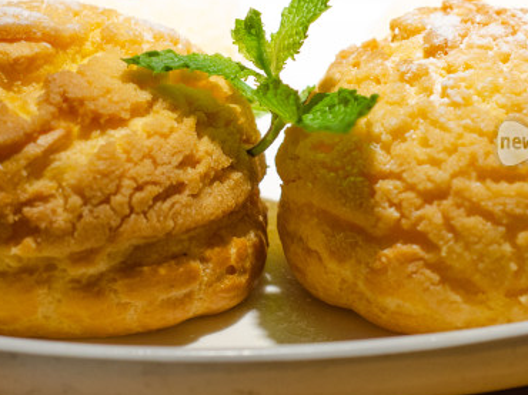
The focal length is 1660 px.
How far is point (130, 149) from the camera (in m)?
0.261
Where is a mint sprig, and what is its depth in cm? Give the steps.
Location: (273, 63)
Endpoints: (124, 60), (376, 94)
Size in pixels = √((376 − 124)² + (94 − 60)²) = 254 px
Physical size ≈ 4.2 cm
Distance = focal length × physical size / size in pixels = 1660 × 4.2 / 254 = 27.4 cm
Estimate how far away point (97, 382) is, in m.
0.242
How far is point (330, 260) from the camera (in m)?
0.265
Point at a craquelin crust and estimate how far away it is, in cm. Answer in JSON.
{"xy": [483, 208], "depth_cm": 25.7}
